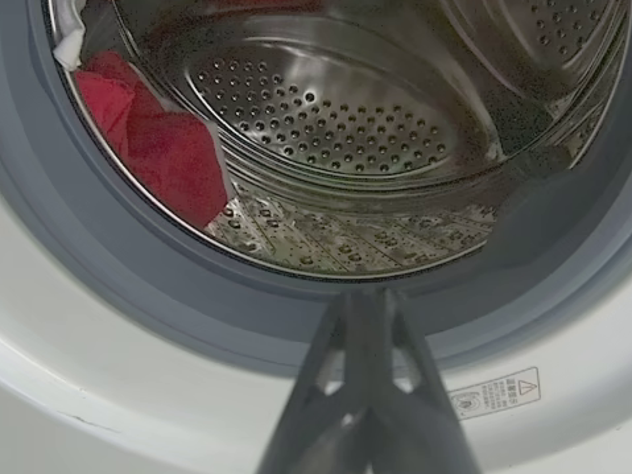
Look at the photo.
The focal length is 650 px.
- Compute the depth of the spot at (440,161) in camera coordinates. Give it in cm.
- 73.8 centimeters
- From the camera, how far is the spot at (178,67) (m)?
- 0.719 meters
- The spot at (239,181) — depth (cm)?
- 72.4 centimeters
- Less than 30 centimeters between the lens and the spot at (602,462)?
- no
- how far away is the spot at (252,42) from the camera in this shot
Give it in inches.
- 27.3 inches
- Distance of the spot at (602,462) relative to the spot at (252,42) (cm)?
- 52.5 centimeters
